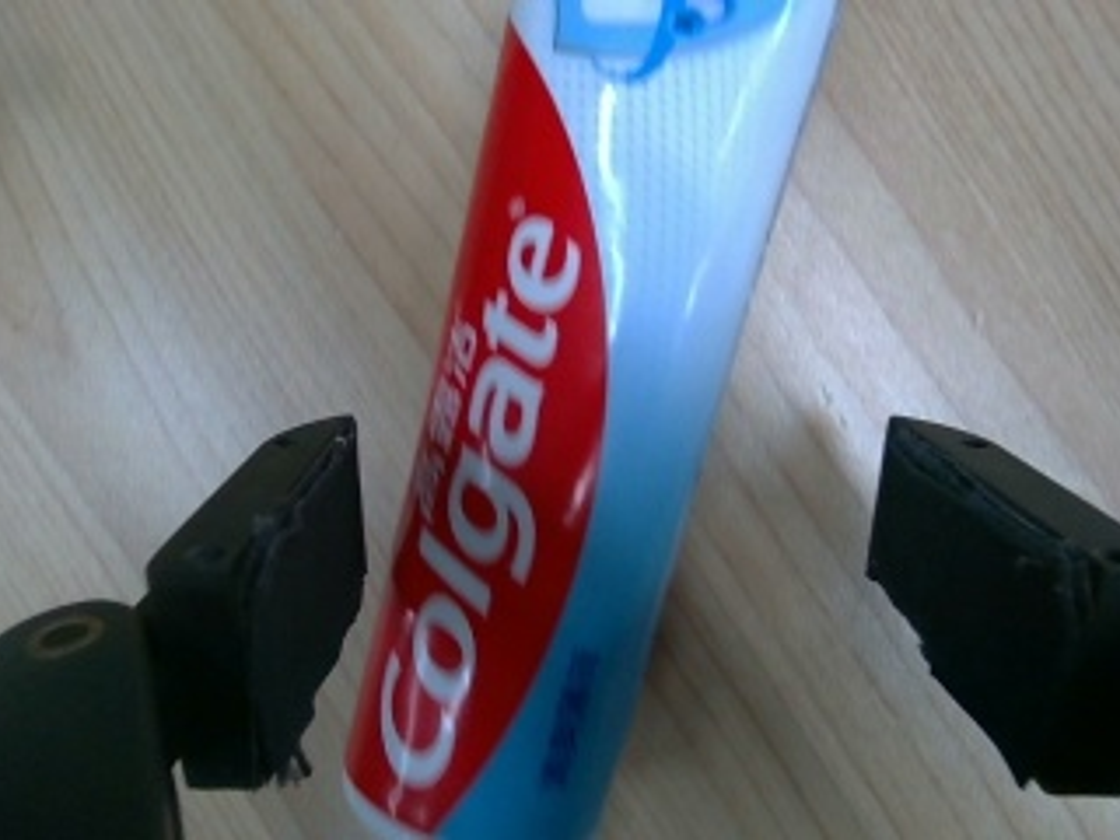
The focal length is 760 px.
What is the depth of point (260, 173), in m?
0.129
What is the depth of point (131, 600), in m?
0.135
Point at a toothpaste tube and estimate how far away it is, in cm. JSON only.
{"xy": [652, 89], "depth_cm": 9.4}
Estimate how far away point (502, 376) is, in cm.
9.4
